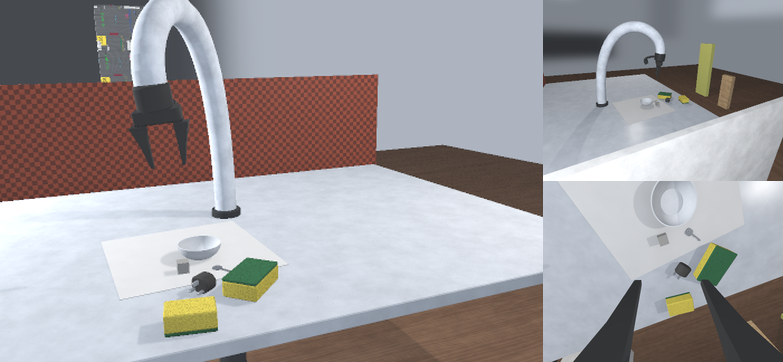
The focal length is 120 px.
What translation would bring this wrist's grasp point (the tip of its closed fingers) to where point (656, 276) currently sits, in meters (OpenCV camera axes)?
(-0.029, 0.007, 0.271)

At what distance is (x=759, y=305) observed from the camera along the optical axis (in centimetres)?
151.4

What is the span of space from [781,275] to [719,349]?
1.893 m

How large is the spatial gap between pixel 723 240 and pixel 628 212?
0.276 m

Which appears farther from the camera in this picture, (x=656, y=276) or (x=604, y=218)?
(x=656, y=276)

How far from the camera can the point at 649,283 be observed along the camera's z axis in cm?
40.5

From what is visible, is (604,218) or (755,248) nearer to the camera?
(604,218)

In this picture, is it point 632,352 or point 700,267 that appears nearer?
point 700,267

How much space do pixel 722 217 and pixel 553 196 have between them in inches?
16.10

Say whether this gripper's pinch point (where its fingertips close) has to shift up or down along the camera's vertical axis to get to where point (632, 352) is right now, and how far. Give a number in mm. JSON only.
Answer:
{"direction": "down", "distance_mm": 1052}

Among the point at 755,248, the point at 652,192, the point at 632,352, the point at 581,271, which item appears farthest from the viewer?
the point at 632,352

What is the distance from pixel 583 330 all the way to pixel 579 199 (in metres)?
0.446

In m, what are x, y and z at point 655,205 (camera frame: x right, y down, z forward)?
(-0.017, -0.154, 0.289)

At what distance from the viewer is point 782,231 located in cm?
37.5

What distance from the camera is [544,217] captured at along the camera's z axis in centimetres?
28.8

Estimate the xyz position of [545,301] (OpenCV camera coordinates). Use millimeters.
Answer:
(-373, 95, 392)

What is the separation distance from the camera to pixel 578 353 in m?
1.237

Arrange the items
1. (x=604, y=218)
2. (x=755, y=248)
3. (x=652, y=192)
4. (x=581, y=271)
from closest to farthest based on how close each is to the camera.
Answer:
(x=652, y=192) → (x=604, y=218) → (x=581, y=271) → (x=755, y=248)

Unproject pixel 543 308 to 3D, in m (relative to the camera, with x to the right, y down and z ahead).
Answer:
(-0.391, 0.119, 0.402)

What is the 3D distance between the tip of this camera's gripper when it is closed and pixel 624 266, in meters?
0.271

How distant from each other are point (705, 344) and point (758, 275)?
170.7 centimetres

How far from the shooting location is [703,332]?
163.9 cm

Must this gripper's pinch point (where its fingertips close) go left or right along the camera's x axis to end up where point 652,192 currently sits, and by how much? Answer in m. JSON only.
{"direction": "left", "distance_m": 0.031}

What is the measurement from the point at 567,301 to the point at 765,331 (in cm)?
241.0

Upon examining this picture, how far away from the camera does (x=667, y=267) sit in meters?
0.387

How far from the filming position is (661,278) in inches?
15.86

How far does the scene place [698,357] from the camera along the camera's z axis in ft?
6.307
